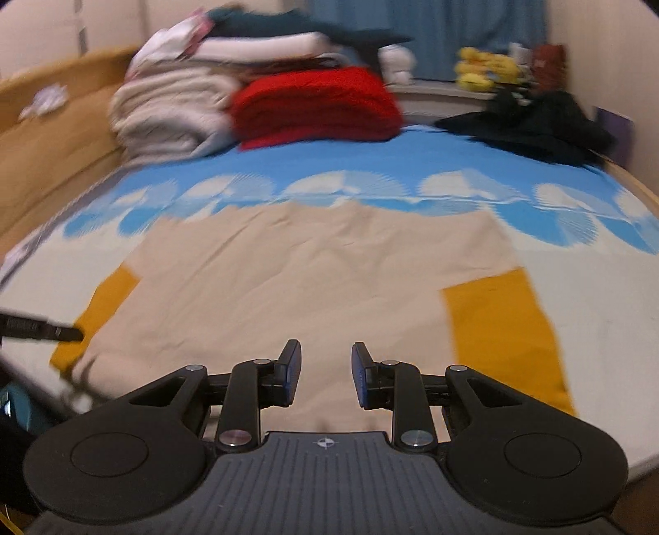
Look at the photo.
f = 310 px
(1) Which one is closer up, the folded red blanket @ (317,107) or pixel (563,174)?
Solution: Pixel (563,174)
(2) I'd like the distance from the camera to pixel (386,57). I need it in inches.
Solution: Roughly 45.1 inches
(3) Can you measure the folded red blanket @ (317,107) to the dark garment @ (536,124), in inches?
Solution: Roughly 28.6 inches
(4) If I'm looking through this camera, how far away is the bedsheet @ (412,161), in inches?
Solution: Roughly 29.2 inches
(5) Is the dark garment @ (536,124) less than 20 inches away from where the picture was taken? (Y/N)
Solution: N
